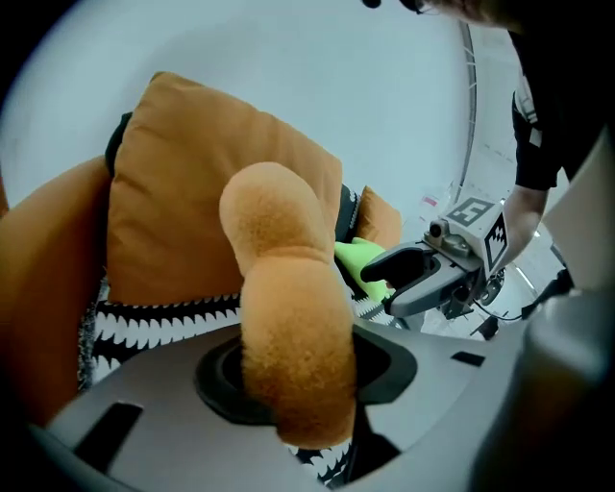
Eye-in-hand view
the spot at pixel [383, 206] depth (from camera): 66 cm
distant one of the spot at pixel [414, 193], the spot at pixel [413, 233]: the spot at pixel [413, 233]
viewer distance to the spot at pixel [214, 319]: 18 cm
the spot at pixel [296, 138] z distance from camera: 24 cm
depth of the spot at pixel [404, 292]: 13 cm
